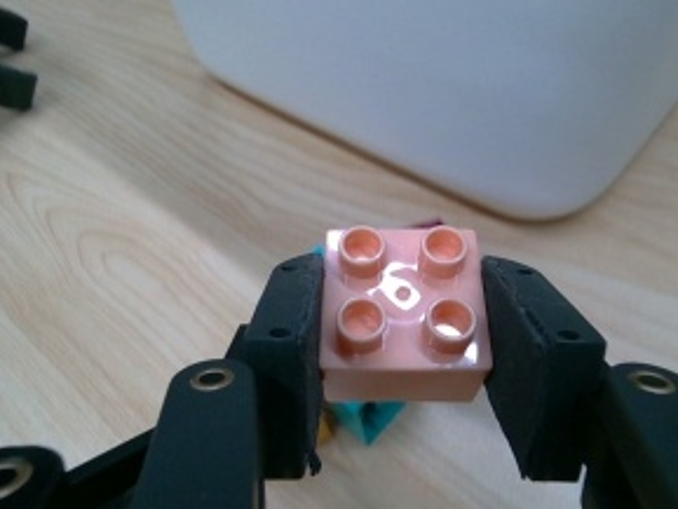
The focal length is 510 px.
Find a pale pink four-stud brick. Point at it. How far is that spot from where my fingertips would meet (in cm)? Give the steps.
Where the fingertips would meet: pixel (400, 310), depth: about 11.2 cm
Pale pink four-stud brick: pixel (404, 317), depth: about 10.0 cm
Forward = object depth - fingertip depth = 10.0 - 11.2 = -1.2 cm
Right of the fingertips: about 0.0 cm
Down from the fingertips: about 0.1 cm
Total distance = sqrt(forward^2 + right^2 + down^2) = sqrt((-1.2)^2 + 0.0^2 + 0.1^2) = 1.2 cm
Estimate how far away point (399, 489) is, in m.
0.159
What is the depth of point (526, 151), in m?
0.175
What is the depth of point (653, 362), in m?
0.172
